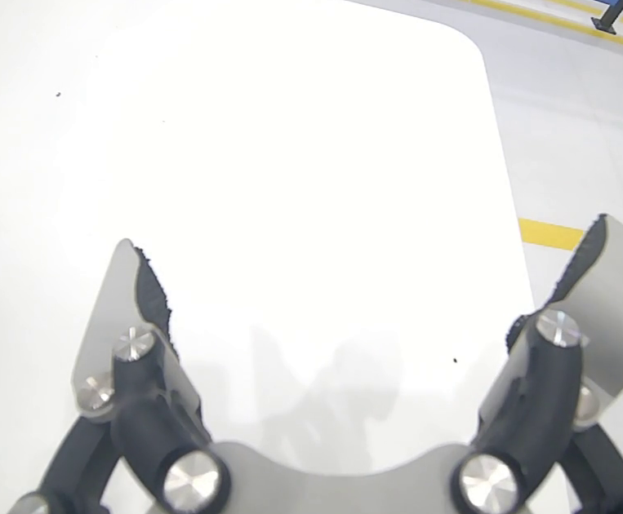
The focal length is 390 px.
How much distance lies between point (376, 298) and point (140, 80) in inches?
9.68

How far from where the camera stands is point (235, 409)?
7.97 inches

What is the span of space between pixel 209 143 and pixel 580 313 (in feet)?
0.84

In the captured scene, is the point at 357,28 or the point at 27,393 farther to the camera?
the point at 357,28

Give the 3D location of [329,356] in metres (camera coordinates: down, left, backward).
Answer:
(0.054, -0.011, -0.218)

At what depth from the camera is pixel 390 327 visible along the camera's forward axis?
0.23 metres

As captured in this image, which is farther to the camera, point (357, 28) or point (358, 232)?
point (357, 28)

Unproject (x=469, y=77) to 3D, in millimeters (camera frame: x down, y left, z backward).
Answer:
(-173, -154, -353)

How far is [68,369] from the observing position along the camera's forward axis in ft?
0.67

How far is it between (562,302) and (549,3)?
2.69 m

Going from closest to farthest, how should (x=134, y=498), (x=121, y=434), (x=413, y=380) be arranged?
(x=121, y=434)
(x=134, y=498)
(x=413, y=380)

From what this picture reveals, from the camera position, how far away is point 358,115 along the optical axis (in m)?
0.31

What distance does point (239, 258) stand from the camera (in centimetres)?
24.1

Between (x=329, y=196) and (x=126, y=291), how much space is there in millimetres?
185

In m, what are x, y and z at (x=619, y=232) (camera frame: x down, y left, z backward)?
(-0.005, -0.074, -0.087)

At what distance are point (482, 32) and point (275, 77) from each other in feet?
6.17

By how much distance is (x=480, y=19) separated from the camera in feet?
5.83

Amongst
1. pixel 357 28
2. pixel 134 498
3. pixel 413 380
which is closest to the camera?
pixel 134 498

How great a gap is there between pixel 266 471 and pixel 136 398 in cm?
2.8

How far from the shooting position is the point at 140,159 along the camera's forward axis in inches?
10.54

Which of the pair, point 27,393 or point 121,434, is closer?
point 121,434

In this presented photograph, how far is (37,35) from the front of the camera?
0.32 meters

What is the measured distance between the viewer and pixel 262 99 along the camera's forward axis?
0.31 metres
